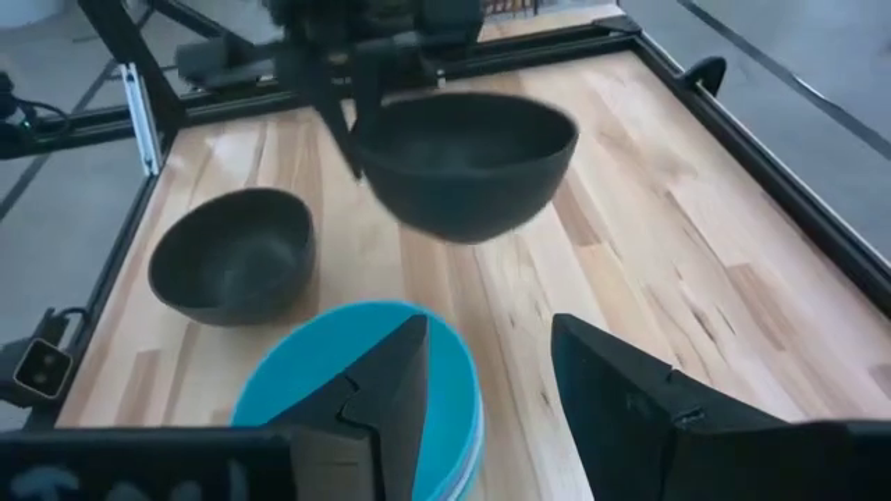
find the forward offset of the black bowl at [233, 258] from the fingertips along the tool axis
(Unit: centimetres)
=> 33.4 centimetres.
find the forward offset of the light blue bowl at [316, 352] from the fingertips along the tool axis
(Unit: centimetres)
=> 17.7 centimetres.
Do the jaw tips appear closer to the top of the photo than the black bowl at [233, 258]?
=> No.
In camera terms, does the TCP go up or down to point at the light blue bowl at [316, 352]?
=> Down.
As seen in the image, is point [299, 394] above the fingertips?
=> No.
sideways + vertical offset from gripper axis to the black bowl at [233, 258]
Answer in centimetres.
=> 23.1 centimetres to the left, 11.2 centimetres down.
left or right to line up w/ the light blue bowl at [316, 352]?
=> Left.
